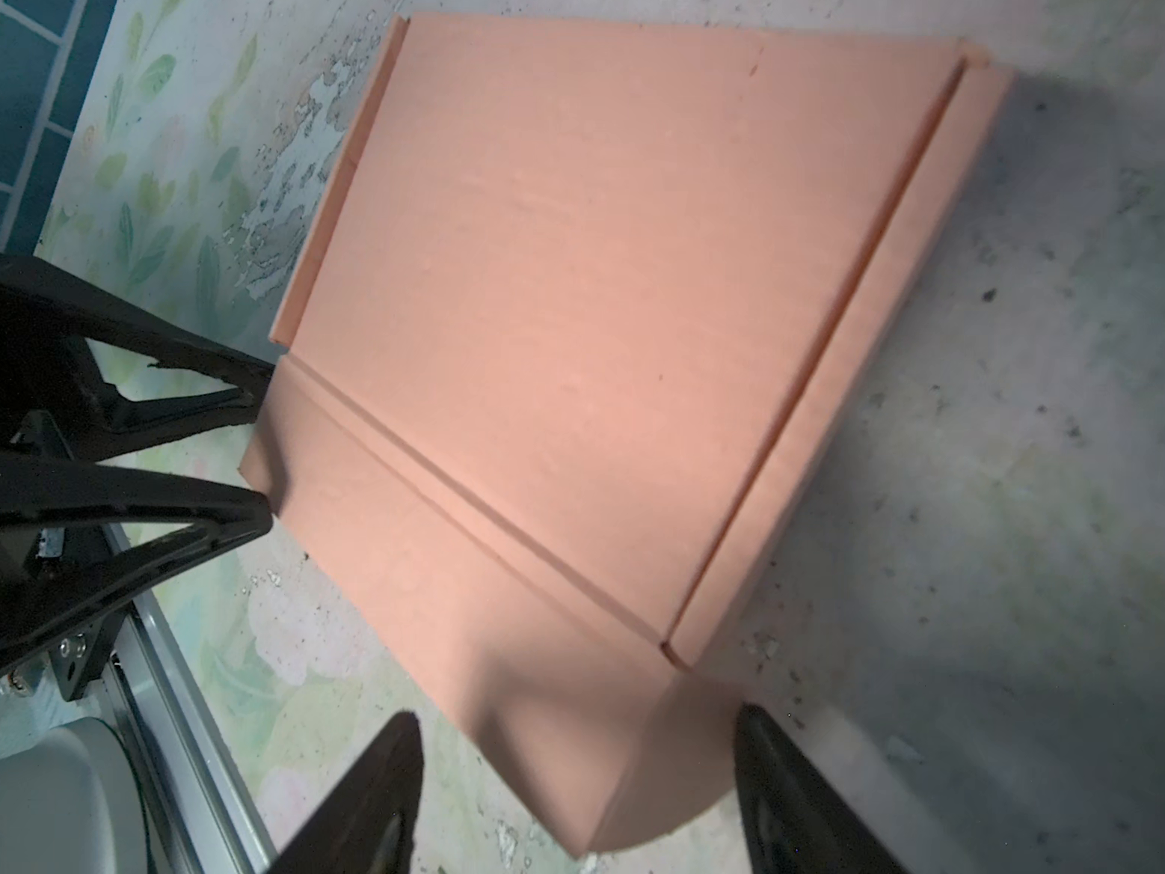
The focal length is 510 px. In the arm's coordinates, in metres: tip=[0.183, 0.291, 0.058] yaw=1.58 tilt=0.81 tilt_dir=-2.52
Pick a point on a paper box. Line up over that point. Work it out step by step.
Paper box: pixel (629, 221)
Where the gripper would land: (563, 736)
Error right in the picture: about 0.016 m
Error up in the picture: about 0.093 m
Picture right, in the arm's axes = (cos(yaw), sin(yaw)) = (cos(1.58), sin(1.58)) = (-0.009, 1.000)
Picture up, in the arm's axes = (-sin(yaw), cos(yaw)) = (-1.000, -0.009)
Move = error right * picture right + error up * picture up = 0.016 * (-0.009, 1.000) + 0.093 * (-1.000, -0.009) = (-0.093, 0.015) m
New position = tip + move = (0.183, 0.291) + (-0.093, 0.015) = (0.090, 0.306) m
Distance to move = sqrt((-0.093)^2 + 0.015^2) = 0.094 m
Lined up to begin with (within 0.02 m)? 0.094 >= 0.02, so no
